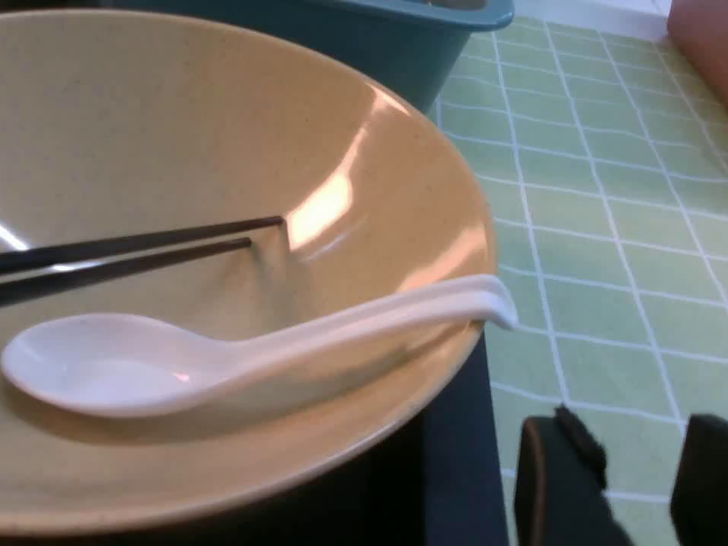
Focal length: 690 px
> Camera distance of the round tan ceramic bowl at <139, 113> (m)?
0.276 metres
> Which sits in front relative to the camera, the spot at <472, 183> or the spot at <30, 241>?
the spot at <472, 183>
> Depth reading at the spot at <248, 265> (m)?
0.276 metres
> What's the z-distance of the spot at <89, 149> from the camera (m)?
0.272 metres
